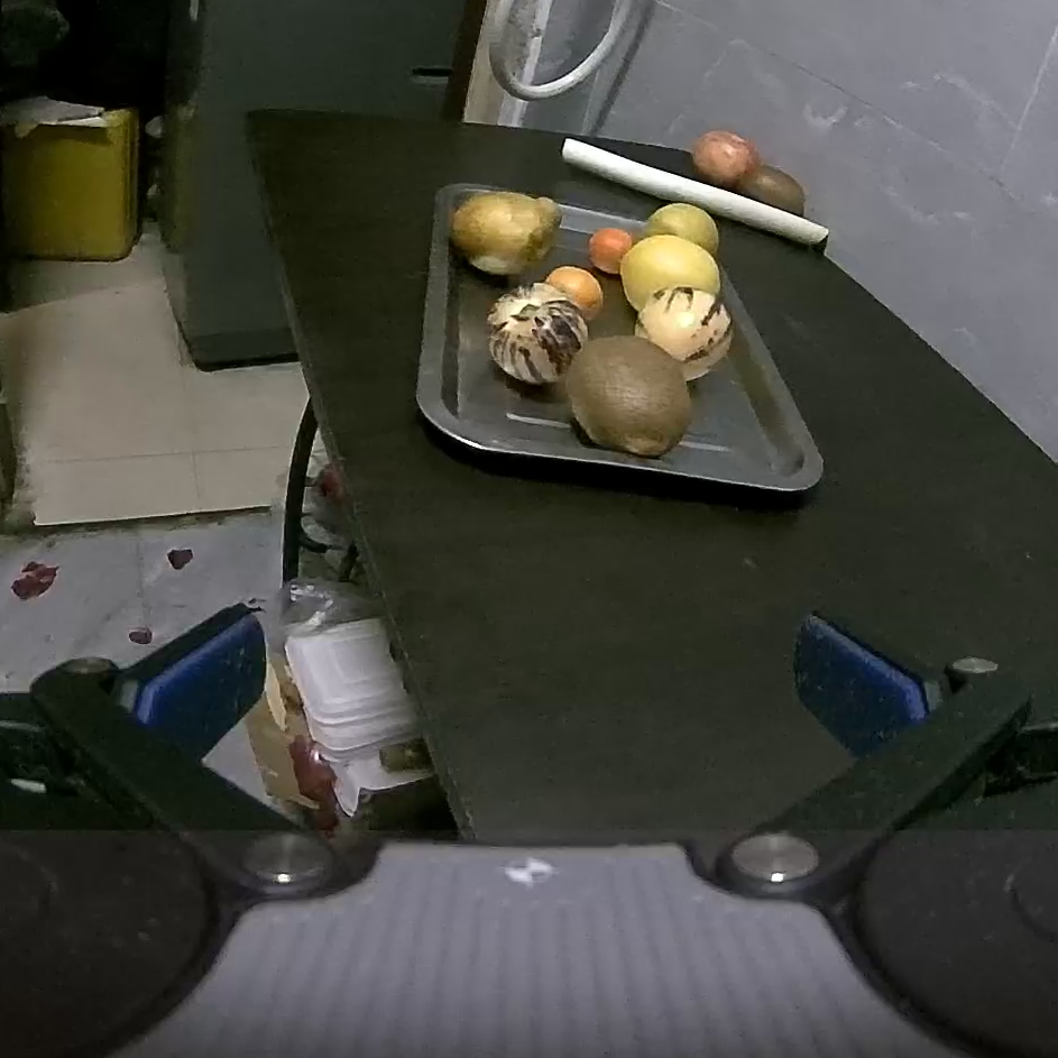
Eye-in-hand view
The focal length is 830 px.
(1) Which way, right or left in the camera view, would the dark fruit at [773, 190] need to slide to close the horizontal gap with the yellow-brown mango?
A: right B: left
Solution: B
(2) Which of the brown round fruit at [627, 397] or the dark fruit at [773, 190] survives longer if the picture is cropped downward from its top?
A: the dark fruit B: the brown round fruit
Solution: B
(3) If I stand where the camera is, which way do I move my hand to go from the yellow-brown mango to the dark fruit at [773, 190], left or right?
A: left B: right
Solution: B
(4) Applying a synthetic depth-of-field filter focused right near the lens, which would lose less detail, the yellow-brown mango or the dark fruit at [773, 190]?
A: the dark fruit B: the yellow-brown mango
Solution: B
